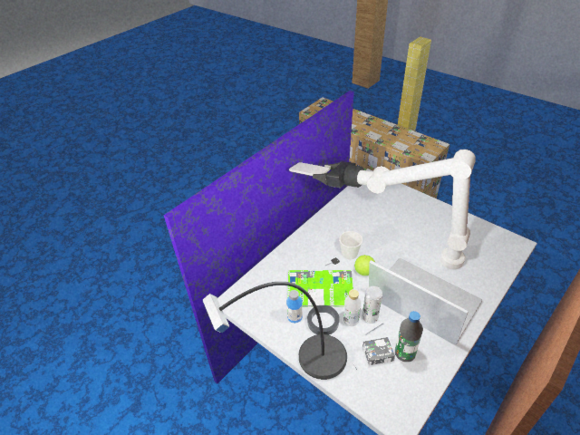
Query: depth of the book at column 323, row 285
No need to be exact.
Result: 1.6 metres.
Query: Depth to the bottle at column 294, row 307, please. No need to be exact.
Result: 1.4 metres.
Query: In this image, which is closer: point column 65, row 327 or the phone at column 308, row 169?
Result: The phone at column 308, row 169.
Query: What's the range from the camera to point column 212, row 235? No need to be exact.
Result: 1.6 metres.
Query: the camera and point column 380, row 347 more than 0.7 metres apart?
Result: Yes.
